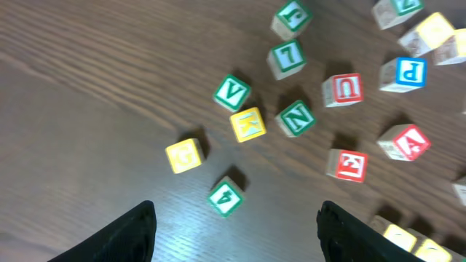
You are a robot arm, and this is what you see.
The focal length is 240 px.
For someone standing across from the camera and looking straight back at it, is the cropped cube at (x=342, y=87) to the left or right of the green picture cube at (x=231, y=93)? Left
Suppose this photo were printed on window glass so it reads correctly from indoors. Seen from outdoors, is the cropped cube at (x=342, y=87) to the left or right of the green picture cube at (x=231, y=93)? Left
